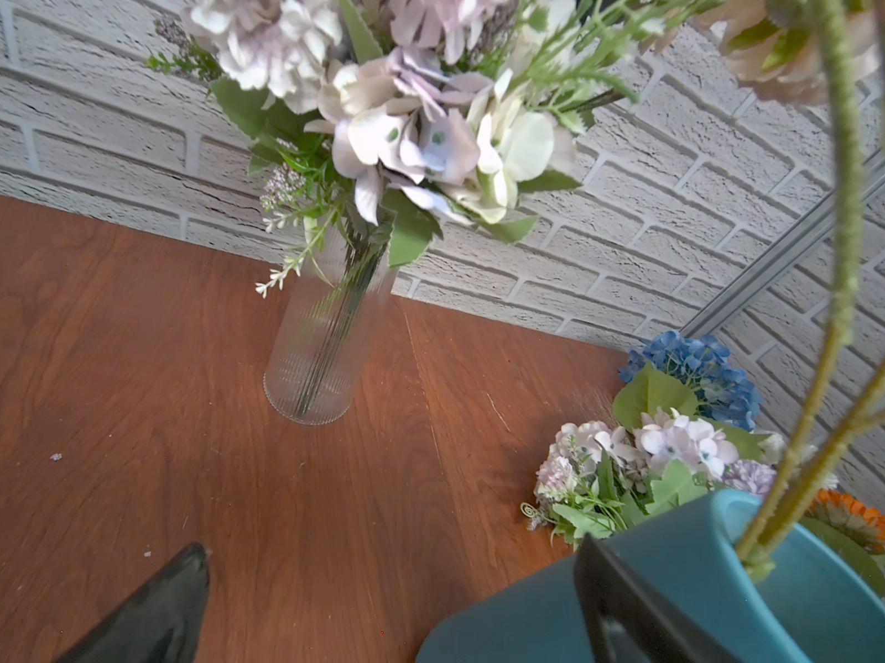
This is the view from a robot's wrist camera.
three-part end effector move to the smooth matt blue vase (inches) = right 6.0 / down 2.2 / forward 0.6
